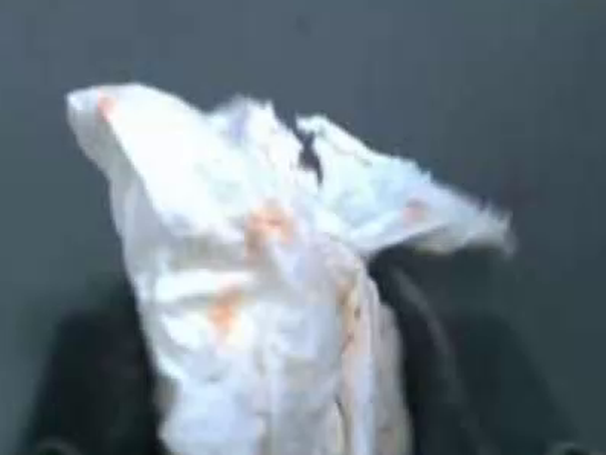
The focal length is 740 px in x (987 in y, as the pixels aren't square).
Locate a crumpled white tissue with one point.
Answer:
[238,228]

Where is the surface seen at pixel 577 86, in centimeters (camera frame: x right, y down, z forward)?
(5.8, -2.2, 17.0)

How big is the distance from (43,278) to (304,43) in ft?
0.240

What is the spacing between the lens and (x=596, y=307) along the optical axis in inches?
5.28

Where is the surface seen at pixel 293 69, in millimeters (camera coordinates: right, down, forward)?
(-3, -25, 163)

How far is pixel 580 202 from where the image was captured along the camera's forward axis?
149 mm

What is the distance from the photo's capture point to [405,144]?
0.153 metres

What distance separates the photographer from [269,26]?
6.74 inches

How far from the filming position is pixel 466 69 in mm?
170

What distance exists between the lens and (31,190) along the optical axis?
0.442ft

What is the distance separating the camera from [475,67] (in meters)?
0.171

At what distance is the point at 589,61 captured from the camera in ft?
0.578
